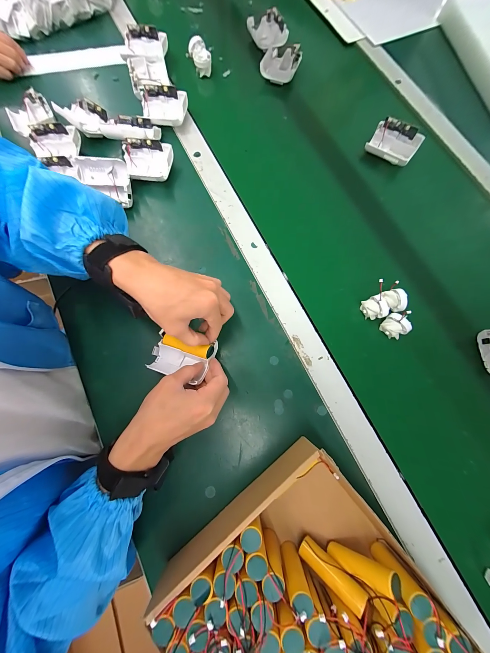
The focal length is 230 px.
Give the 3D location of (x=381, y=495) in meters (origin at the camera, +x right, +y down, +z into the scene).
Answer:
(0.175, 0.217, 0.293)

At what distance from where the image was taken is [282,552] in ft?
0.893

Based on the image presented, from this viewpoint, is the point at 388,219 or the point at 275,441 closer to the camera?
the point at 275,441

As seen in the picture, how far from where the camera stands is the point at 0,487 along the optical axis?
0.572ft

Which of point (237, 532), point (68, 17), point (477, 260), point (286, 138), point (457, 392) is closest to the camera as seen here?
point (237, 532)

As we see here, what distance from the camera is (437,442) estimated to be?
0.338m

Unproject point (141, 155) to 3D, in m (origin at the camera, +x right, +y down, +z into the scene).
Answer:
(-0.180, -0.296, 0.396)

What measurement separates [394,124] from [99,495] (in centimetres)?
69.2

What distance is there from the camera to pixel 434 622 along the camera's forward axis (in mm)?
212

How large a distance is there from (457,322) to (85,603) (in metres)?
0.581

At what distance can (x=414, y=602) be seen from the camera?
0.213m

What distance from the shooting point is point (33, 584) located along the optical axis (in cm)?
20.1

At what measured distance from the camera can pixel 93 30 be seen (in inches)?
19.46

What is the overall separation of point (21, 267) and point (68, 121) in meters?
0.347

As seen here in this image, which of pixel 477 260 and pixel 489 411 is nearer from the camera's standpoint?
pixel 489 411

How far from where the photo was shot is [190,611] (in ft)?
0.683

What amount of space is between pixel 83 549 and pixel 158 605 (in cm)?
9.0

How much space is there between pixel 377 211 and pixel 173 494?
21.76 inches

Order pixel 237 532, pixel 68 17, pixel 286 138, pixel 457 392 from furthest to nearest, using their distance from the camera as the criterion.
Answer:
pixel 68 17 → pixel 286 138 → pixel 457 392 → pixel 237 532

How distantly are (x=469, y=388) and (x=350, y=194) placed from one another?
14.65 inches

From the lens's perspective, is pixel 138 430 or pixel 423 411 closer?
pixel 138 430

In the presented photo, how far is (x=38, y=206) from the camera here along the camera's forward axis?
8.04 inches

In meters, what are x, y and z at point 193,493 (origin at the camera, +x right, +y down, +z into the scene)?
(-0.068, 0.219, 0.300)
